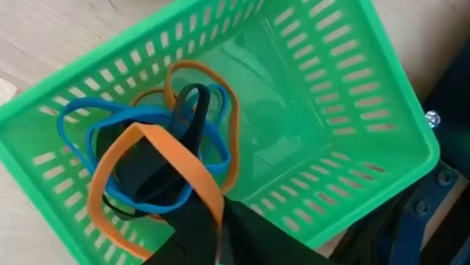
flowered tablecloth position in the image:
can't see any flowered tablecloth
green basket (x, y):
(346, 99)
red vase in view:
no
